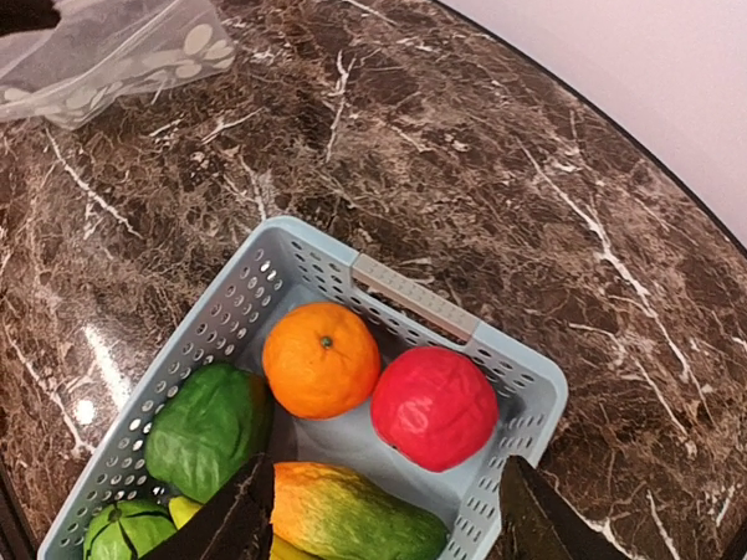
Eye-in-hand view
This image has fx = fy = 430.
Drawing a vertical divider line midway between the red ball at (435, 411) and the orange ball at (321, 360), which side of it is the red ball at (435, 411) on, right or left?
Right
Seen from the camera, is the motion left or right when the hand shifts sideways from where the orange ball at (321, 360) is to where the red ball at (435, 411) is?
Right
